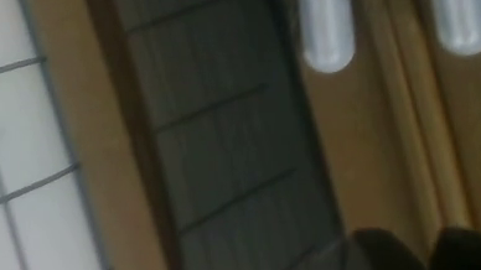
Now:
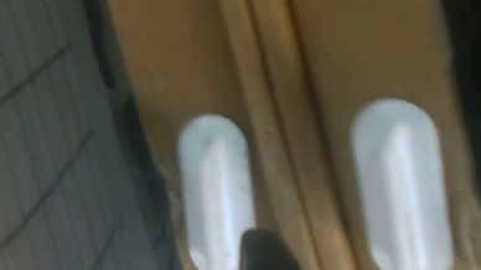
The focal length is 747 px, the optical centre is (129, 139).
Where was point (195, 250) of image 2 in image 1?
[307, 51]
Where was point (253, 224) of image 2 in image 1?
[351, 24]
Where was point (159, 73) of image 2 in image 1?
out of view
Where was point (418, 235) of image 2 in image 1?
[471, 13]
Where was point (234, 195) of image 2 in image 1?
[336, 1]
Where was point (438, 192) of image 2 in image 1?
out of view
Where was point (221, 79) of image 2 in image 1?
out of view
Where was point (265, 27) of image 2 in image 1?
out of view
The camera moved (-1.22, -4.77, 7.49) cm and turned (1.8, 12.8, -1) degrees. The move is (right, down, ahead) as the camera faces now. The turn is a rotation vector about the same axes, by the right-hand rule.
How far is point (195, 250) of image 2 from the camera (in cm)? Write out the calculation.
In image 1: (307, 51)
Lens distortion: small
Corrected for the turn = (307, 51) rotated by (-1.8, -12.8, 1) degrees = (138, 78)
Disparity in y = 78 - 250 = -172 px
Pixels from centre = 78 - 139 = -61 px
Depth = (focal length * move down - pixels from centre * move ahead) / disparity = (747 * (-4.77) - (-61) * 7.49) / (-172) = (-3563.19 - (-456.89)) / (-172) = -3106.3 / (-172) = 18.1 cm
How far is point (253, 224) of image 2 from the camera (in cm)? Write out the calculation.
In image 1: (351, 24)
Lens distortion: small
Corrected for the turn = (351, 24) rotated by (-1.8, -12.8, 1) degrees = (179, 54)
Disparity in y = 54 - 224 = -170 px
Pixels from centre = 54 - 139 = -85 px
Depth = (focal length * move down - pixels from centre * move ahead) / disparity = (747 * (-4.77) - (-85) * 7.49) / (-170) = (-3563.19 - (-636.65)) / (-170) = -2926.54 / (-170) = 17.2 cm
